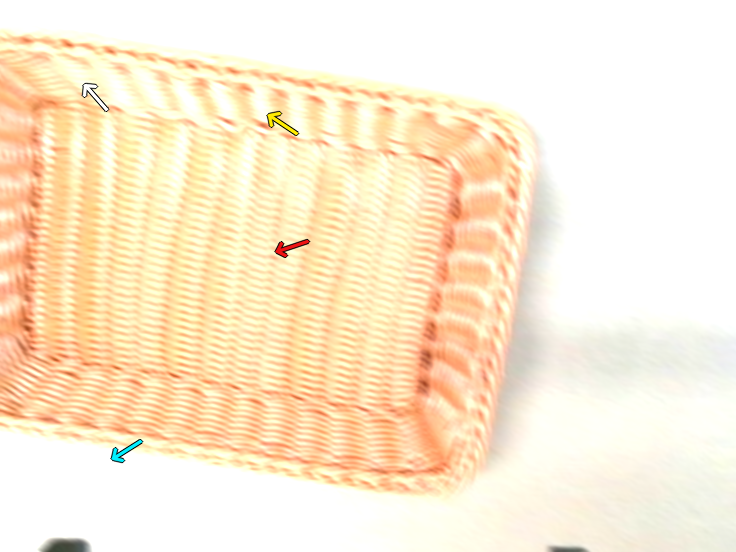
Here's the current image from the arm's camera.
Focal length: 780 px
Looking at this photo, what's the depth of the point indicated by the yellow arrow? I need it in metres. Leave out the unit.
0.491
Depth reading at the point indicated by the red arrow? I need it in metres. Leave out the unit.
0.521
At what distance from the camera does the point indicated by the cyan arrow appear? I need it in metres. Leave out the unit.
0.544
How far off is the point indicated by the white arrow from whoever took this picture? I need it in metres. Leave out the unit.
0.487
